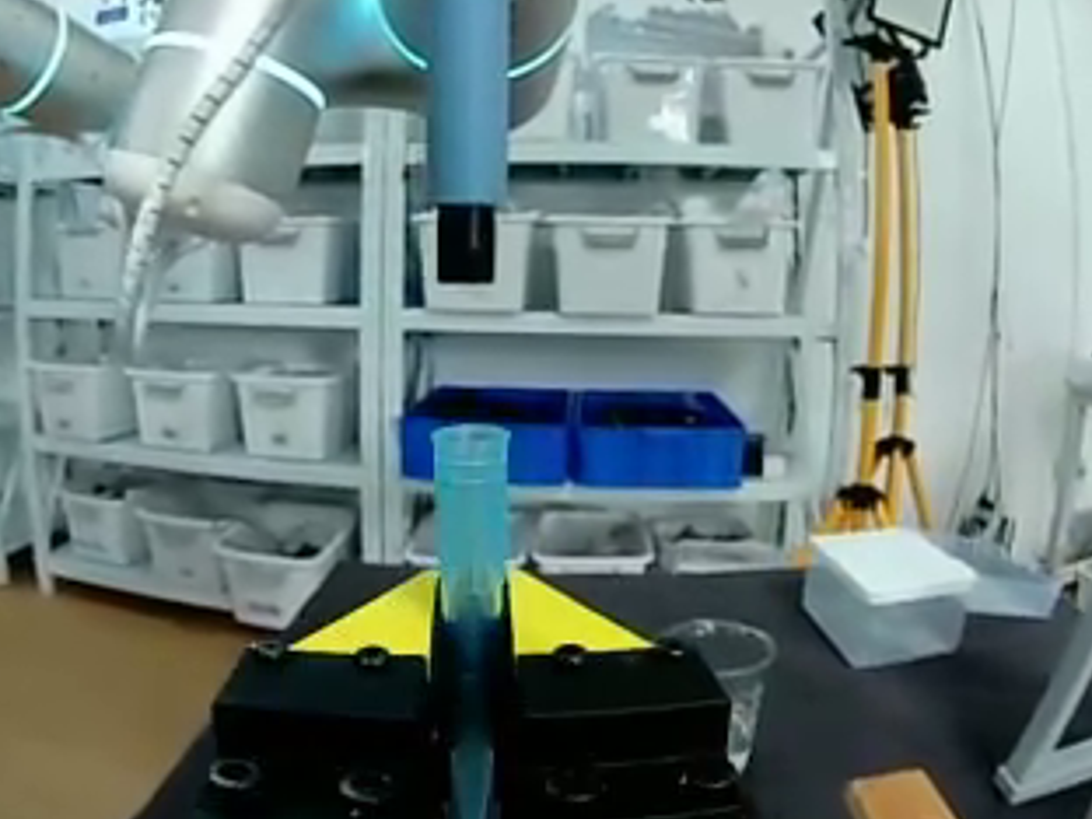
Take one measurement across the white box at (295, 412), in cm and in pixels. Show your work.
Actual size ~ 24.8 cm
Edges: (295, 365), (295, 456)
Apparent size = 456 - 365 = 91 px
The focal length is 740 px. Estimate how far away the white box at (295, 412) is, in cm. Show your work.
Depth = focal length * actual size / apparent size = 740 * 24.8 / 91 = 201.7 cm
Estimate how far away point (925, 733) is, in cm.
34.8
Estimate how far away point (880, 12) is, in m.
1.407
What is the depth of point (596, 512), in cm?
215.2
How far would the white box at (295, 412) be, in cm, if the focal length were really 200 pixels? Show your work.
Depth = focal length * actual size / apparent size = 200 * 24.8 / 91 = 54.5 cm
